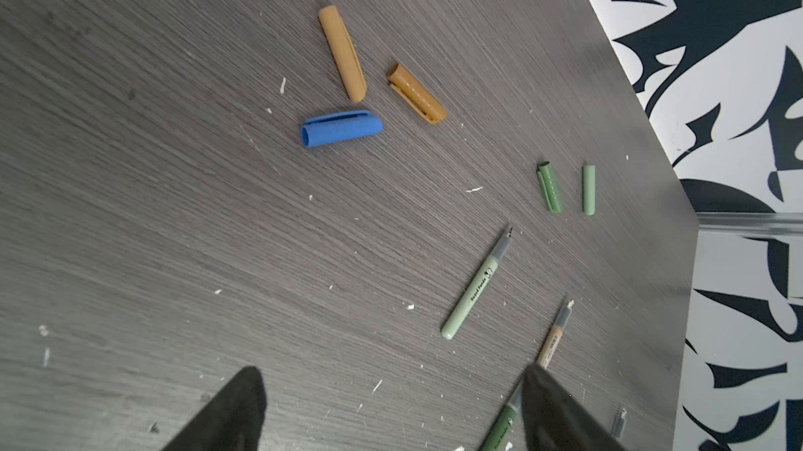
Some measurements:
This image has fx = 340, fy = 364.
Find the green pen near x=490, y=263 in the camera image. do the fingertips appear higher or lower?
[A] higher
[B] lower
B
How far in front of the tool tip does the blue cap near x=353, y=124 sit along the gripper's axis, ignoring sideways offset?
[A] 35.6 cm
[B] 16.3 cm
B
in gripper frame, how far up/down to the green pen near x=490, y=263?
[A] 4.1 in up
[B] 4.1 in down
B
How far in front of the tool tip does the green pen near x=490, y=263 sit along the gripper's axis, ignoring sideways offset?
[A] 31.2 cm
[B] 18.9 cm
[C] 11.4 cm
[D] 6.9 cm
B
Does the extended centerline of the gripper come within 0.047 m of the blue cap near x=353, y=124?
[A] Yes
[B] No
A
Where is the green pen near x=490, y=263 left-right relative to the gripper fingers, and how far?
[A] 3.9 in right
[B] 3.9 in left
A
